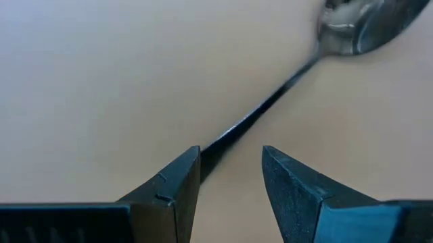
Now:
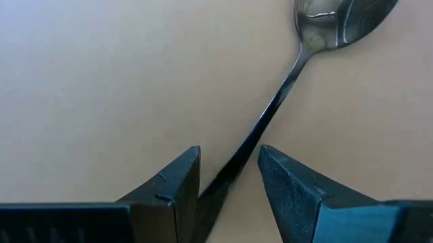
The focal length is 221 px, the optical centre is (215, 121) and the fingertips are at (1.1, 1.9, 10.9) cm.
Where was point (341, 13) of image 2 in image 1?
[358, 27]
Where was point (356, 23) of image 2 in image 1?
[372, 35]
